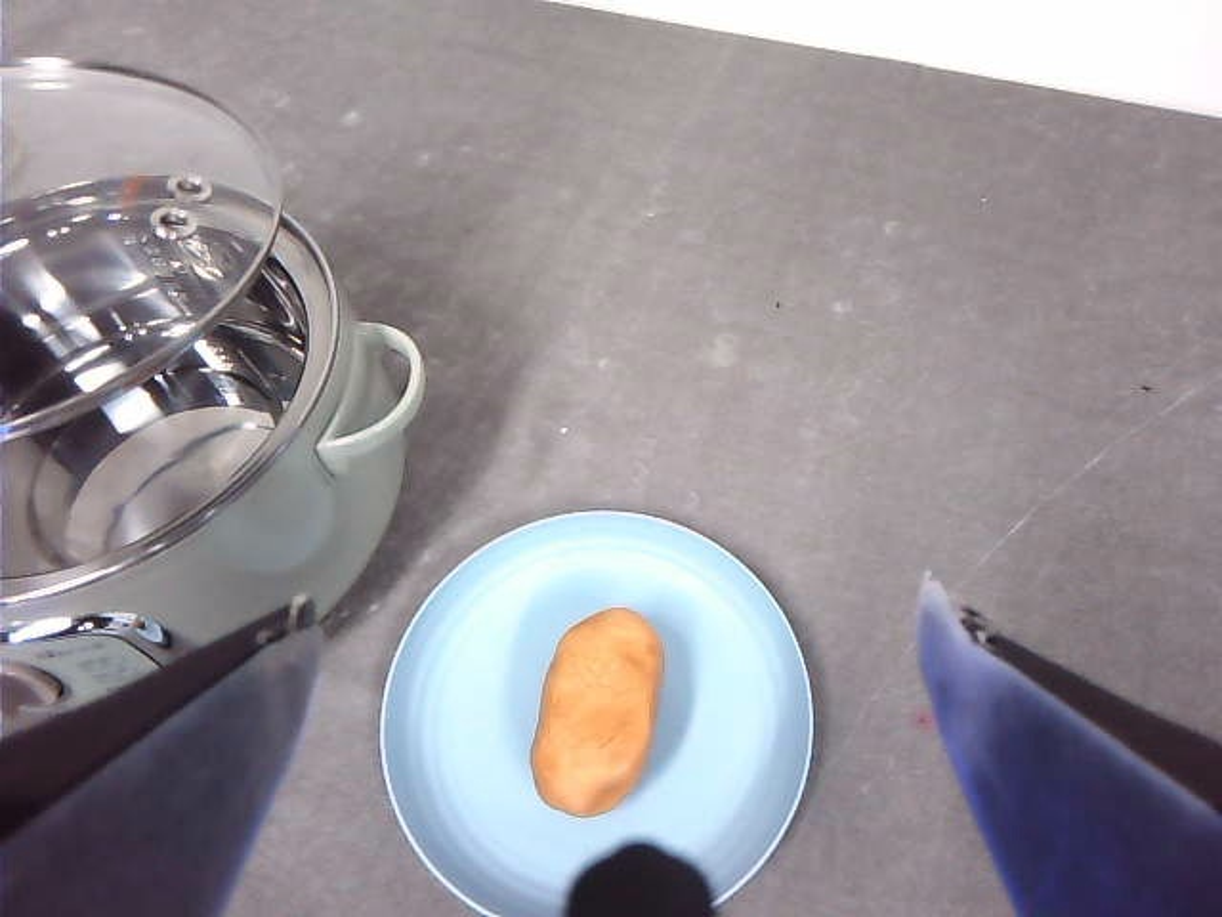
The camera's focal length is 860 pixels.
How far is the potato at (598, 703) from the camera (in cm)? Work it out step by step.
Physical size ≈ 8.9 cm
Opposite edges: (576, 815), (618, 609)
Size in pixels = √((618 − 576)² + (815 − 609)²) = 210 px
Distance = focal length × physical size ÷ size in pixels = 860 × 8.9 ÷ 210 = 36.4 cm
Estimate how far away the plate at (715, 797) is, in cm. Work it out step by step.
Physical size ≈ 19.9 cm
Opposite edges: (381, 729), (809, 694)
Size in pixels = √((809 − 381)² + (729 − 694)²) = 429 px
Distance = focal length × physical size ÷ size in pixels = 860 × 19.9 ÷ 429 = 39.9 cm
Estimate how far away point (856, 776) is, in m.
0.406
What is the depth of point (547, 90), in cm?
69.1
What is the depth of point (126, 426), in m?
0.481
